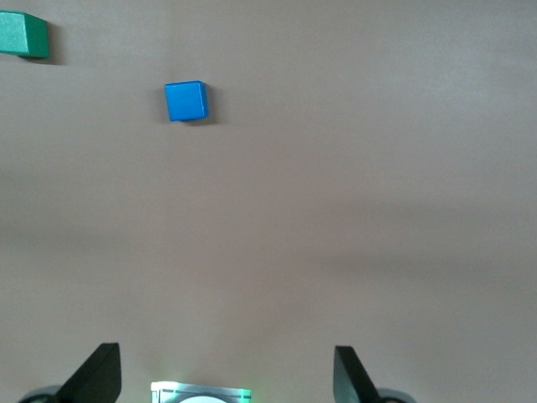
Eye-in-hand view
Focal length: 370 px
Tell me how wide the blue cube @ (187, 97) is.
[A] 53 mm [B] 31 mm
A
